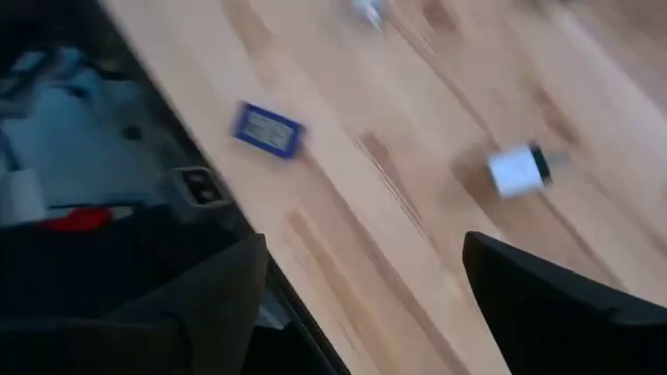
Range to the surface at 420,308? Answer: About 290 mm.
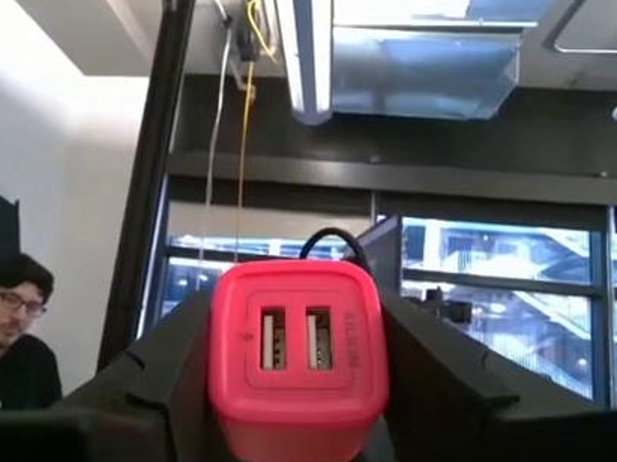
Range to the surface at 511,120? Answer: About 3227 mm.
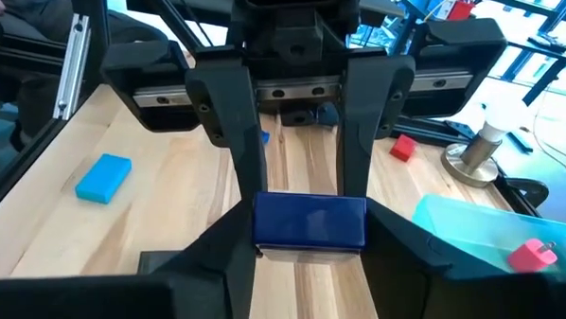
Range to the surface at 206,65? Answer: About 137 mm.
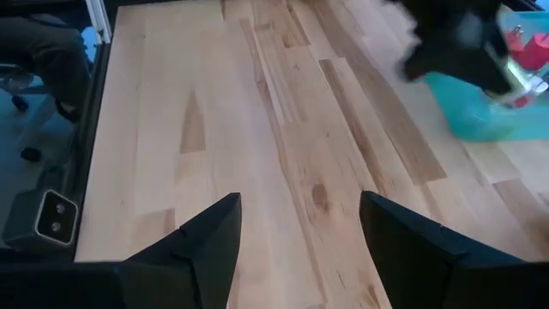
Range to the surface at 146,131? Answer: About 349 mm.
